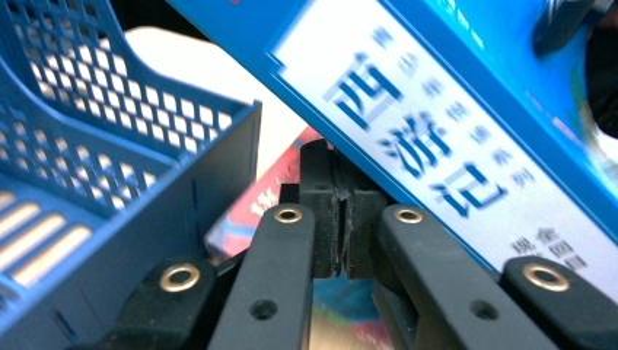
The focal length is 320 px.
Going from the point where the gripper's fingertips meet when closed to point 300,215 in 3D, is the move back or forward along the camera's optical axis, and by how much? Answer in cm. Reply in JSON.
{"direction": "back", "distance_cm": 3.0}

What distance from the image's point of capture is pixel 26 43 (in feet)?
0.907

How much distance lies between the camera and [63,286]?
0.379 feet

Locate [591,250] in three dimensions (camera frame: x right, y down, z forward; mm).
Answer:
(89, 23, 99)

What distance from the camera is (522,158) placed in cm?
8.8

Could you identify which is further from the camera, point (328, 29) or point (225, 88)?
point (225, 88)

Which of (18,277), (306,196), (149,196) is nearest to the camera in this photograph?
(306,196)

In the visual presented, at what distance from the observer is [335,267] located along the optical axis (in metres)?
0.095

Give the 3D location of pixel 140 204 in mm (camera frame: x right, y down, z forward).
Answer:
(-75, 13, 141)

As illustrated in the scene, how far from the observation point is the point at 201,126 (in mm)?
254

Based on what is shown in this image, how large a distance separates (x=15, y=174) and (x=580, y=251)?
1.137ft

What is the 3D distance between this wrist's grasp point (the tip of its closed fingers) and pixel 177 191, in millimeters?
93

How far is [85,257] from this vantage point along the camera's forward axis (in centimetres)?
12.0

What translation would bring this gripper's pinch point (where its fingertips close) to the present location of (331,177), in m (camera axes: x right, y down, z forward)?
(0.002, 0.005, -0.013)

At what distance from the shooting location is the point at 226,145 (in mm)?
198

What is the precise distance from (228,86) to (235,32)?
1.225ft

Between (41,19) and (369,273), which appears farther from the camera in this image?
(41,19)

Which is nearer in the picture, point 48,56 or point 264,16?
point 264,16

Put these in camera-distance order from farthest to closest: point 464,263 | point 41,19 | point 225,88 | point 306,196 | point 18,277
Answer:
point 225,88
point 41,19
point 18,277
point 306,196
point 464,263

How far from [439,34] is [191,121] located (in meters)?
0.221

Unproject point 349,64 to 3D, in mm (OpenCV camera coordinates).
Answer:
(11, -29, 84)

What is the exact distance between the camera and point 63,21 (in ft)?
0.834

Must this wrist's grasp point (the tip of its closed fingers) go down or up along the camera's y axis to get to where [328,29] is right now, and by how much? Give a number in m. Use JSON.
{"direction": "up", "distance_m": 0.032}

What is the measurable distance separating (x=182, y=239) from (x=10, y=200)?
0.516 ft

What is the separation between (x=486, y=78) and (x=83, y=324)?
17.4 cm

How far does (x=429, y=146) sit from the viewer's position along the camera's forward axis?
91 millimetres

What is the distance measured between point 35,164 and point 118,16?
1363mm
